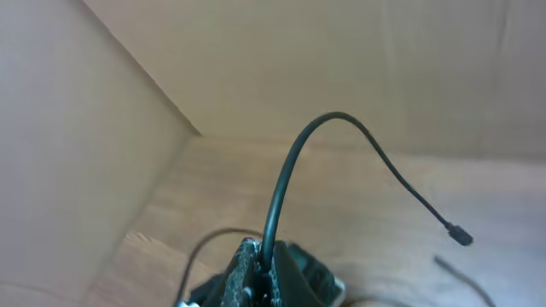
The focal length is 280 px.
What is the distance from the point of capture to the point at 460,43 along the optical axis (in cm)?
37.4

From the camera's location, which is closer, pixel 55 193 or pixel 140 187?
pixel 55 193

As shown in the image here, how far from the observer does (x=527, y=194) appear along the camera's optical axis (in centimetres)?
45.1

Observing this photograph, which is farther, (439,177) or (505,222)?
(439,177)

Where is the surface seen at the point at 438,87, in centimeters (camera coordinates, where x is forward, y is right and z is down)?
(44.2, 27.0, -10.4)

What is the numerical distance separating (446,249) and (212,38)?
23.45 inches

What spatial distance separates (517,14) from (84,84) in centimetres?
90.1

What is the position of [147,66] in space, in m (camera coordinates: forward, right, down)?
(0.793, -0.355, -0.246)

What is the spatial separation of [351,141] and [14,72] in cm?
80.4

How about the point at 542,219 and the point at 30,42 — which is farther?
the point at 30,42

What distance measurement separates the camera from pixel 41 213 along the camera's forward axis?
2.321 ft

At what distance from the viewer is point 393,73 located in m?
0.460

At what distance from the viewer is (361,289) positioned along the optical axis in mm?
483

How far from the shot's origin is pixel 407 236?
1.640 ft

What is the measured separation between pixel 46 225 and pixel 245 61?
0.672m

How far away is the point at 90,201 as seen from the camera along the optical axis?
31.35 inches

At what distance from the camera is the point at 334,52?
475mm
